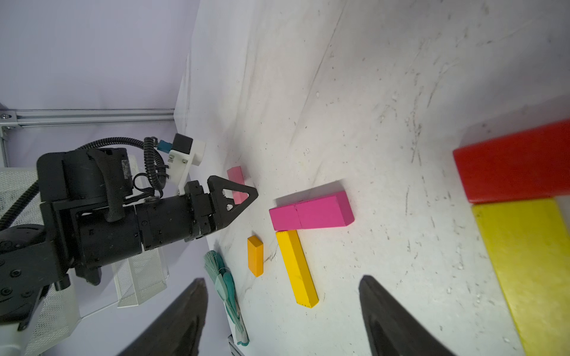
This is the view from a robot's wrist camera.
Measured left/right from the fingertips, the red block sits 11 centimetres right.
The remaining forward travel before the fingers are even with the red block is 3 centimetres.
